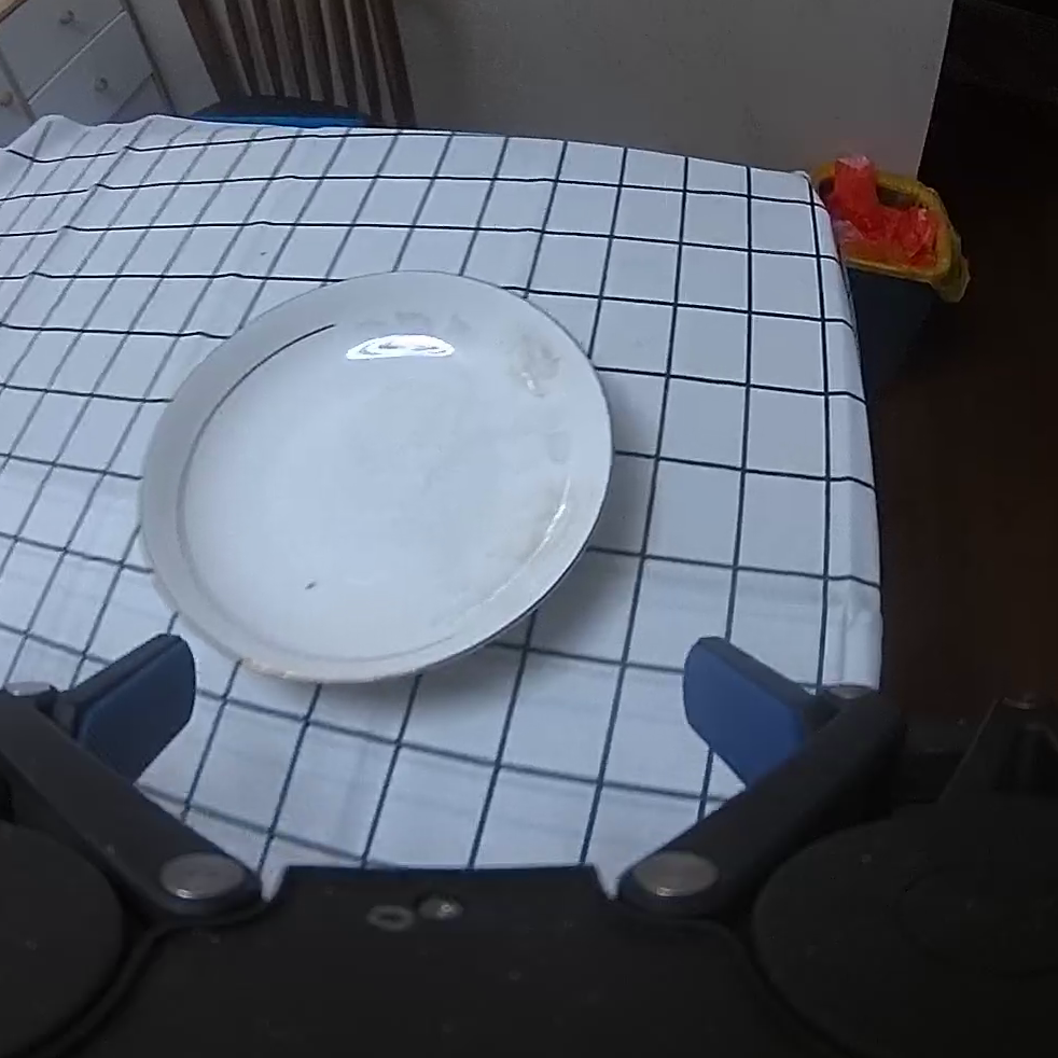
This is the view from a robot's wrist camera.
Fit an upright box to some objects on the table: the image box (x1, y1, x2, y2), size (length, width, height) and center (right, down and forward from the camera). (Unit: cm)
- white plate: [140, 273, 612, 682], [19.7, 19.5, 3.0], [-6.8, -2.5, 34.1] cm

